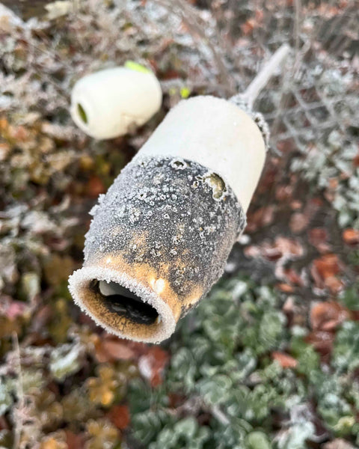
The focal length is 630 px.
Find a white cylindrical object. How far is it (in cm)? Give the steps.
Pixel: (170, 220)
Opposite edges: (108, 330), (235, 105)
Apparent size = sqrt((235 - 108)^2 + (330 - 105)^2) = 258 px
Real size ≈ 13.9 cm
Depth = focal length * real size / apparent size = 630 * 13.9 / 258 = 33.9 cm
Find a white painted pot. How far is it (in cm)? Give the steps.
Pixel: (114, 101)
Opposite edges: (71, 114), (160, 88)
Apparent size = sqrt((160 - 71)^2 + (114 - 88)^2) = 93 px
Real size ≈ 8.2 cm
Depth = focal length * real size / apparent size = 630 * 8.2 / 93 = 55.5 cm
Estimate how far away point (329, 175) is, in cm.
67.3
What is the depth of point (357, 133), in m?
0.692
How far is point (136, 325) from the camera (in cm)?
34.8
